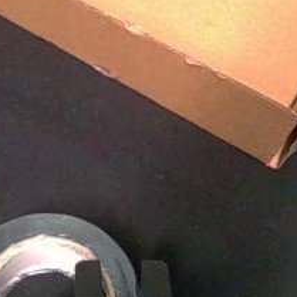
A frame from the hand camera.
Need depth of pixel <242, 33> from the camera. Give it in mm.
255 mm

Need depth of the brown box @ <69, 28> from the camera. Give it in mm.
227 mm

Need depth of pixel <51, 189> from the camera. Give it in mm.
212 mm

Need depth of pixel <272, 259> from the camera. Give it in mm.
208 mm

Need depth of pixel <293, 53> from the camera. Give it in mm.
253 mm

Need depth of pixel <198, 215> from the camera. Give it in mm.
213 mm

